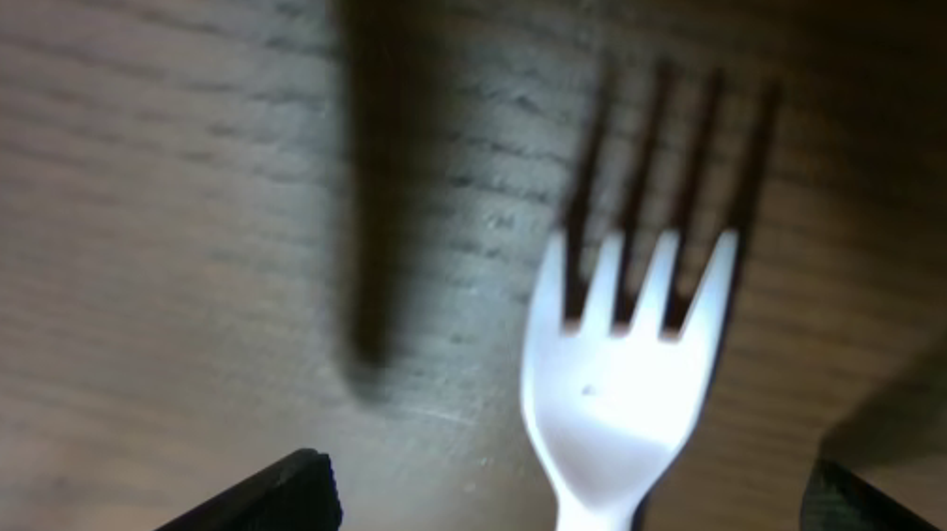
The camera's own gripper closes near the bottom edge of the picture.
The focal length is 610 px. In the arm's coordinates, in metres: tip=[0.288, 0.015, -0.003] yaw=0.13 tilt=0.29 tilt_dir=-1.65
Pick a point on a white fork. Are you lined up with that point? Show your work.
White fork: pixel (613, 385)
Spot straight below the gripper: (560, 479)
Error right in the picture ≈ 0.007 m
Error up in the picture ≈ 0.020 m
Picture right, in the arm's axes = (cos(yaw), sin(yaw)) = (cos(0.13), sin(0.13)) = (0.992, 0.130)
Picture up, in the arm's axes = (-sin(yaw), cos(yaw)) = (-0.130, 0.992)
Move = error right × picture right + error up × picture up = 0.007 × (0.992, 0.130) + 0.020 × (-0.130, 0.992) = (0.004, 0.021) m
Target = tip + move = (0.288, 0.015) + (0.004, 0.021) = (0.292, 0.036) m
Distance to move = √(0.004² + 0.021²) = 0.021 m
Lined up (within 0.02 m)? 0.021 ≥ 0.02, so no
